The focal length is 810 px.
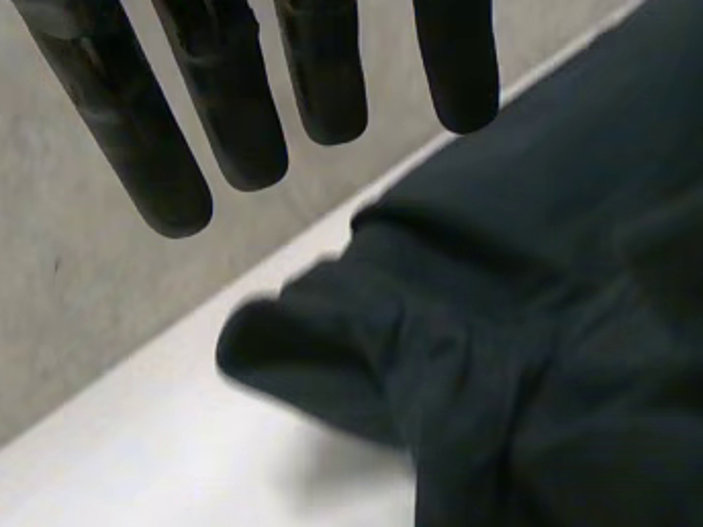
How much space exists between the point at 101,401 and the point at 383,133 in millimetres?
365

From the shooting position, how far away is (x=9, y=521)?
0.55m

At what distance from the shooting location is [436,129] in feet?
2.74

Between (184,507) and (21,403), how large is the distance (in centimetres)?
35.9

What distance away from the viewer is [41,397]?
2.394 feet

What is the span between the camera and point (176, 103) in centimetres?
74.2

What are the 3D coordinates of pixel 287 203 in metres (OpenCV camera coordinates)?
(-0.059, -0.056, 0.790)

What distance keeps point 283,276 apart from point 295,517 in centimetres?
38.6

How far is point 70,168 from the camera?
2.365 feet

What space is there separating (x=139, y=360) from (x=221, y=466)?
294 millimetres

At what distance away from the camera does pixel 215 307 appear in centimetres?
74.2

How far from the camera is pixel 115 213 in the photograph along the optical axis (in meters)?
0.74

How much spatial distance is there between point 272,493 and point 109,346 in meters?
0.40

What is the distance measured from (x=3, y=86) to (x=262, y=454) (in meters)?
0.42

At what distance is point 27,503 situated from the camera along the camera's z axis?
564 millimetres

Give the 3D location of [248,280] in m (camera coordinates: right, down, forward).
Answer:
(-0.093, 0.018, 0.762)

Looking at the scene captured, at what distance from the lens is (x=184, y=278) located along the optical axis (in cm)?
76.4

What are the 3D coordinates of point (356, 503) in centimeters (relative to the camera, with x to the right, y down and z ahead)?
(0.2, 10.2, 33.6)
